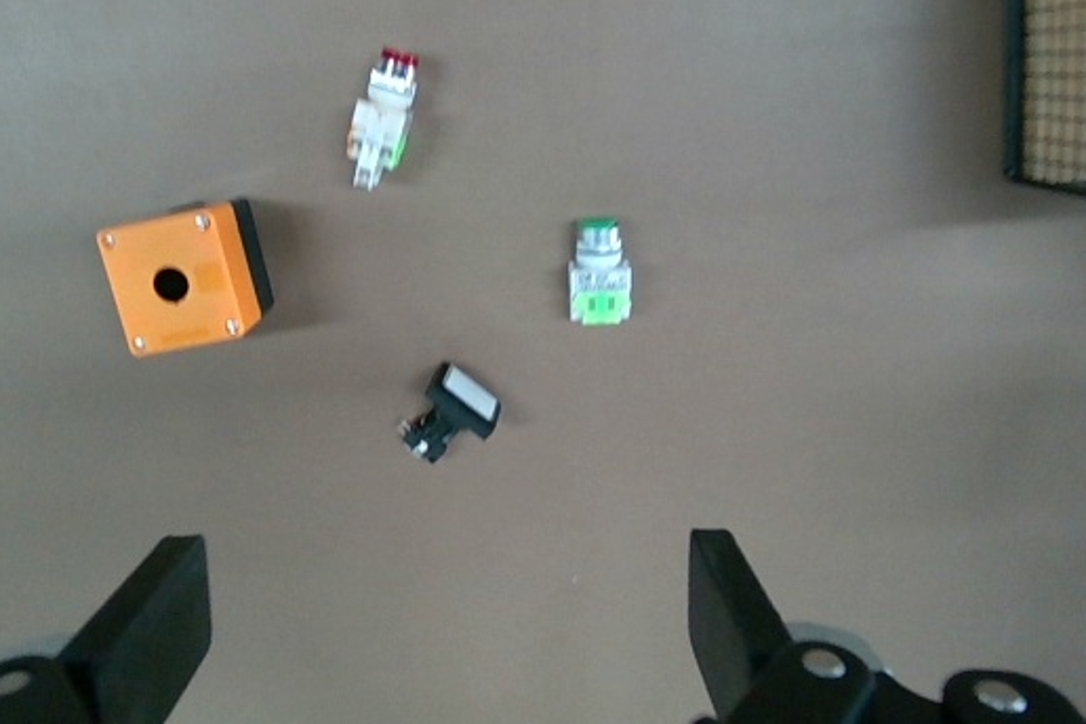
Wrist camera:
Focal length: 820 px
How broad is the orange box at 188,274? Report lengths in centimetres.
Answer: 8.9 cm.
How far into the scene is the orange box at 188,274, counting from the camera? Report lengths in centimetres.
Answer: 47.2 cm.
